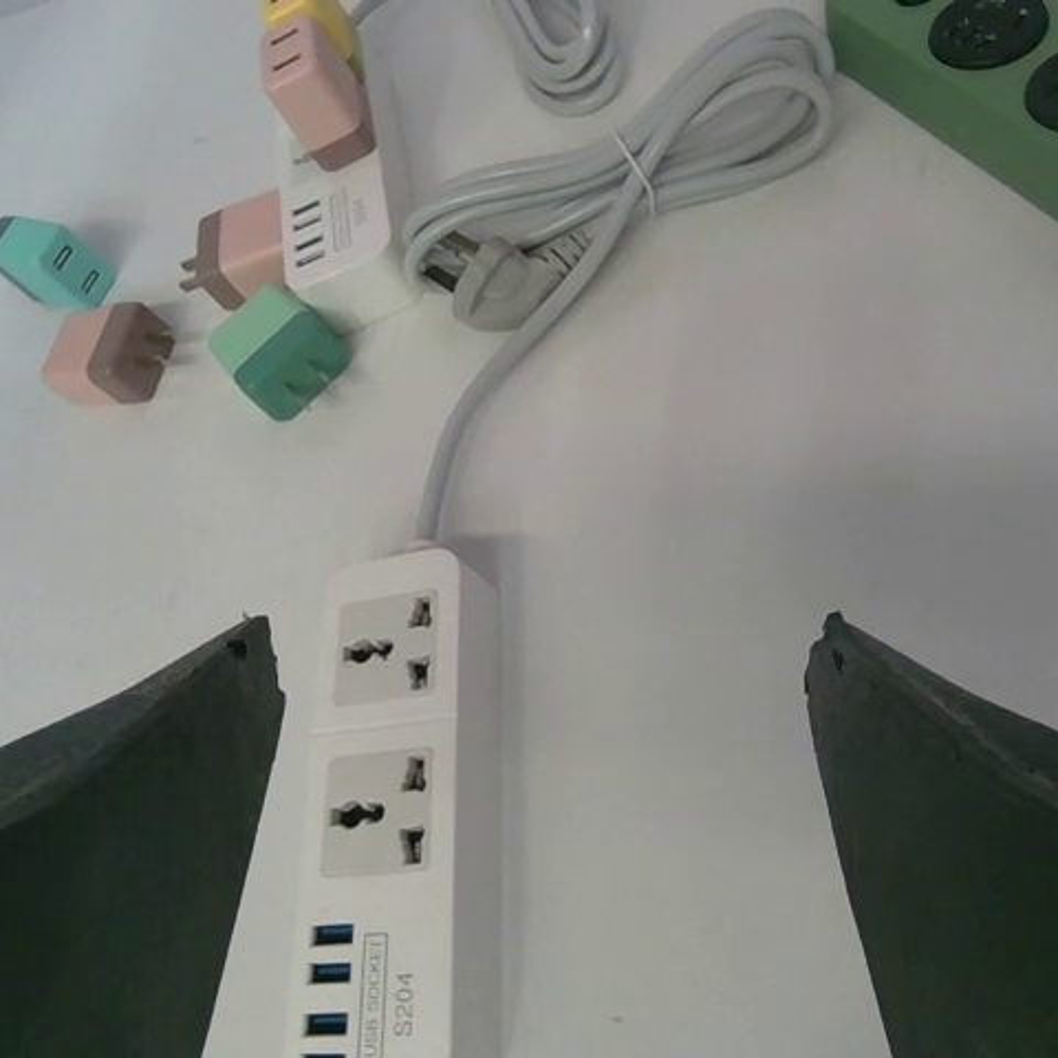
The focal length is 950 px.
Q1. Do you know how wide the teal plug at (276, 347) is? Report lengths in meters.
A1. Maybe 0.048 meters.

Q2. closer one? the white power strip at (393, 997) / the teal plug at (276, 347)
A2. The nearer one is the white power strip.

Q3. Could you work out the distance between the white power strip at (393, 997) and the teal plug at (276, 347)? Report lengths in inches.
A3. Straight line: 9.5 inches.

